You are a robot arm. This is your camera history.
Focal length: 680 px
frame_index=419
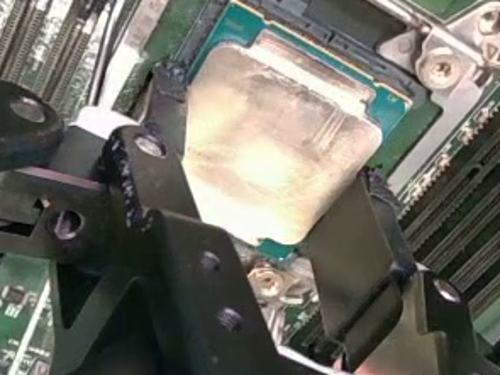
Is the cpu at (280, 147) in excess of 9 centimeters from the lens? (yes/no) Yes.
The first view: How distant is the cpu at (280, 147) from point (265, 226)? About 2.2 centimeters.
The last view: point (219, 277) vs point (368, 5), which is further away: Point (368, 5).
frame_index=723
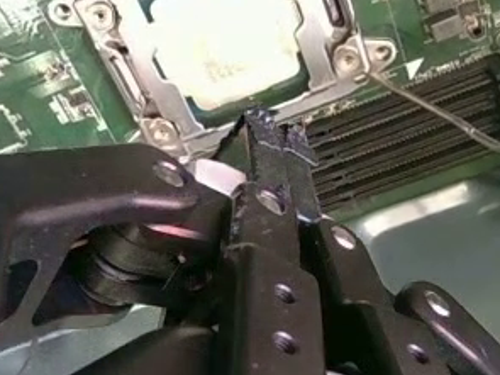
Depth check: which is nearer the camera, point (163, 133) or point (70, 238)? Point (70, 238).
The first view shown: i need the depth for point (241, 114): About 14.1 centimeters.
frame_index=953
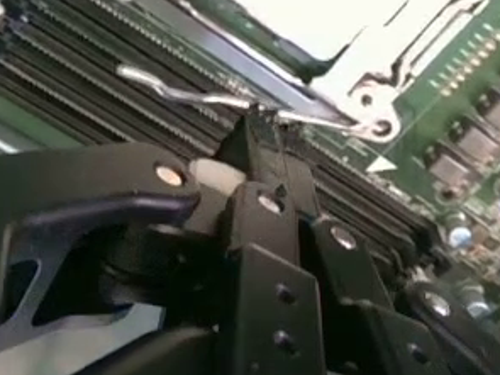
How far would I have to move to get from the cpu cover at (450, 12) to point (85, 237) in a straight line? About 11.2 centimeters.
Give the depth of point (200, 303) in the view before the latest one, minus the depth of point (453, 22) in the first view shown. -4.1 centimeters.
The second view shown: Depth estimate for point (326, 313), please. About 10.8 centimeters.
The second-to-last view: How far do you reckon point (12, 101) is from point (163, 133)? About 5.5 centimeters.
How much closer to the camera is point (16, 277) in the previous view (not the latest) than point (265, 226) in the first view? 6.6 centimeters.
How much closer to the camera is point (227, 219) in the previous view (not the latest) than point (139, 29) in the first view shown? 2.1 centimeters.
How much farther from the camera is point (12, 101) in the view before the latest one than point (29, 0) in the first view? 10.1 centimeters.
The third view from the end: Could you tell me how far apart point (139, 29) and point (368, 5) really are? About 4.8 centimeters.
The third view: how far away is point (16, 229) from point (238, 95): About 11.1 centimeters.
